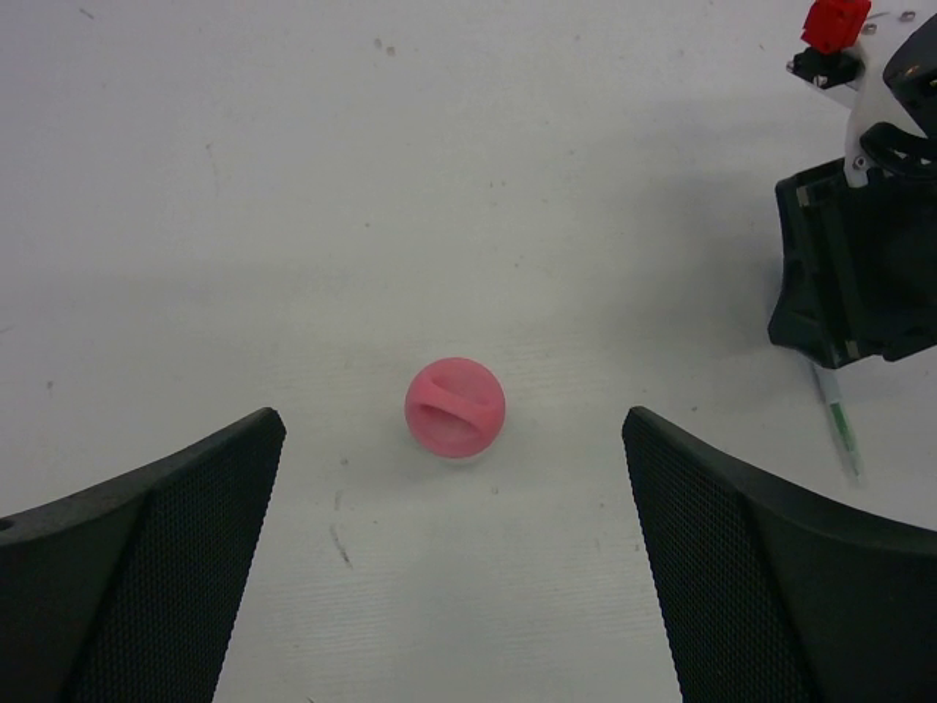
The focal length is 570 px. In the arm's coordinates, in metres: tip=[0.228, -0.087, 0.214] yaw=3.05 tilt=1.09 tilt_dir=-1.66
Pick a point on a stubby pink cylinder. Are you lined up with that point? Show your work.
Stubby pink cylinder: at (456, 409)
Spot straight below the gripper: (458, 479)
Offset right in the picture: about 0.001 m
Offset up in the picture: about 0.021 m
Picture right, in the arm's axes = (cos(yaw), sin(yaw)) = (cos(3.05), sin(3.05)) = (-0.996, 0.091)
Picture up, in the arm's axes = (-sin(yaw), cos(yaw)) = (-0.091, -0.996)
Move = offset right * picture right + offset up * picture up = 0.001 * (-0.996, 0.091) + 0.021 * (-0.091, -0.996) = (-0.003, -0.021) m
New position = tip + move = (0.228, -0.087) + (-0.003, -0.021) = (0.225, -0.108) m
Length of the move = sqrt((-0.003)^2 + (-0.021)^2) = 0.021 m
Lined up (within 0.02 m)? 0.021 >= 0.02, so no
